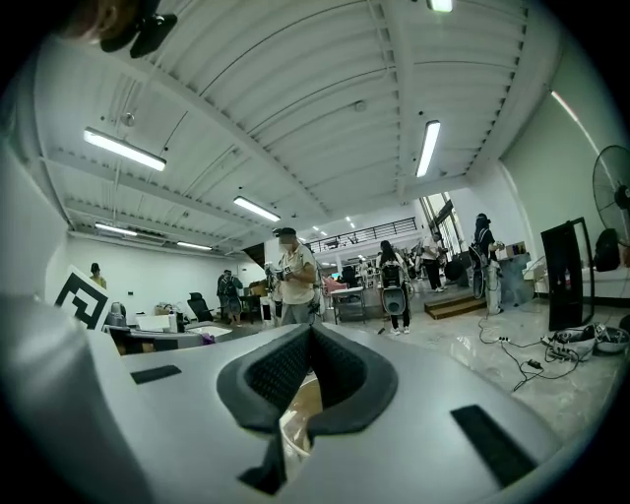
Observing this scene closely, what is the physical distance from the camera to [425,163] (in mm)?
1779

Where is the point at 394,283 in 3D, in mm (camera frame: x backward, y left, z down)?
(-1975, -1148, 536)

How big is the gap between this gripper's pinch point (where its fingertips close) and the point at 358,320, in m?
3.39

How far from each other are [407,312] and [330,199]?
2.69m

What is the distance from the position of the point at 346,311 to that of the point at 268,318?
1967mm

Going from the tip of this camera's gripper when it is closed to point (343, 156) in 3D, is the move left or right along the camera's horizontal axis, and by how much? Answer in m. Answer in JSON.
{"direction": "right", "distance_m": 0.437}

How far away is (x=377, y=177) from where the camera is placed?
2649 millimetres

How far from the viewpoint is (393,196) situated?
126.51 inches

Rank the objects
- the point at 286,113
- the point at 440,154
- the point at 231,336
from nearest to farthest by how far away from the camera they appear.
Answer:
the point at 231,336
the point at 286,113
the point at 440,154

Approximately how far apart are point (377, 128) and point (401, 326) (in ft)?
9.83

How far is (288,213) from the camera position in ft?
11.77

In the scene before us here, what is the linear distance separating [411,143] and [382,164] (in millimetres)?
625

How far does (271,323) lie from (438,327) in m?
3.48

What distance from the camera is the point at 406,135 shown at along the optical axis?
1610 mm

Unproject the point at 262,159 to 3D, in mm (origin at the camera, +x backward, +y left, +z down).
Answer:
(-1714, 684, -1132)

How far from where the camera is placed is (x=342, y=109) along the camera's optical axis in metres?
1.31

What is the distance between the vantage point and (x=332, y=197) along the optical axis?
3203 mm

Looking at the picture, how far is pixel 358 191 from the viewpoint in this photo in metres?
3.08

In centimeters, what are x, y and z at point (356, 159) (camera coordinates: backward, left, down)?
(-215.6, -67.5, -140.7)

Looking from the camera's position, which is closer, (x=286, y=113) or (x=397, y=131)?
(x=286, y=113)

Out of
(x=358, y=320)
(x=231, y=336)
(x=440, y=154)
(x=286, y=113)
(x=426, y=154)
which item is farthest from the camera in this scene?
(x=358, y=320)

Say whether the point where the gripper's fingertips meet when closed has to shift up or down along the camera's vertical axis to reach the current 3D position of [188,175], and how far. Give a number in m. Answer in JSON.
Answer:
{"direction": "up", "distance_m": 1.173}

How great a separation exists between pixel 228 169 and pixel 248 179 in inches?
14.65

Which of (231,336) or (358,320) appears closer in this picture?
(231,336)

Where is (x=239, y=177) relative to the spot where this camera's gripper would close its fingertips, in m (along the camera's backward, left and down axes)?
(-2.038, 1.219, -1.183)

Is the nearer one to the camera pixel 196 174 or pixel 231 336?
pixel 231 336

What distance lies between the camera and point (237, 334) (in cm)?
85.6
